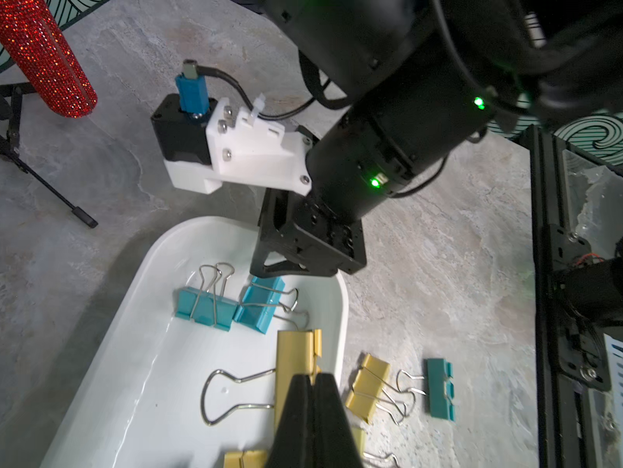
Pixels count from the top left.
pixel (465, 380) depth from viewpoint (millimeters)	278
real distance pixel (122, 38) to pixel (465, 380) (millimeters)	603
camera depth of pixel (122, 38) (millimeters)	376
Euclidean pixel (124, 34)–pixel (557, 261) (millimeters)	678
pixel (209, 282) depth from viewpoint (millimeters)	262
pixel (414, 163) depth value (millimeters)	147
